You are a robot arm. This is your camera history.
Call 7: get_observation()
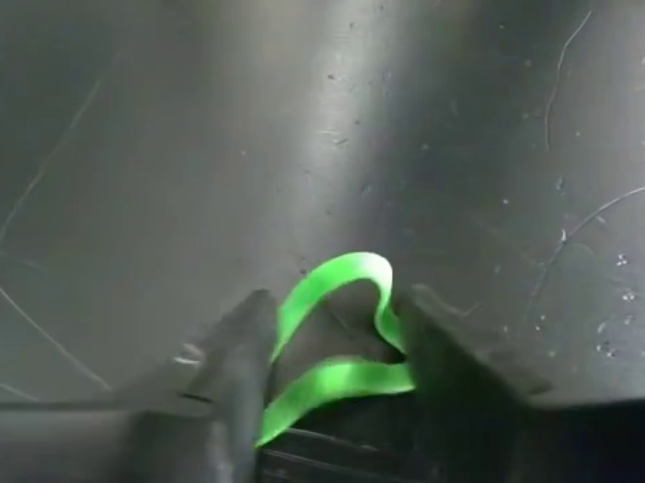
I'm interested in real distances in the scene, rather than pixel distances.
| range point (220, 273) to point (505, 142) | 0.086m. |
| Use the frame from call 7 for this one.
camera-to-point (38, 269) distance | 0.098m. |
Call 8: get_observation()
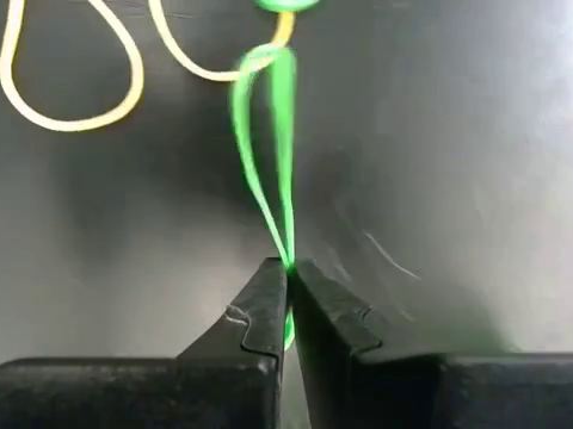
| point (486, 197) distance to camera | 0.138m. |
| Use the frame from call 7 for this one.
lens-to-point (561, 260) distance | 0.112m. |
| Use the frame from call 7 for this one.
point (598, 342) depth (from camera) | 0.105m. |
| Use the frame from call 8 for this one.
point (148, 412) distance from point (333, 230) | 0.101m. |
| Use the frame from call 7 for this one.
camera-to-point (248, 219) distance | 0.106m. |
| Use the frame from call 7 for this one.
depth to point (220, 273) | 0.106m. |
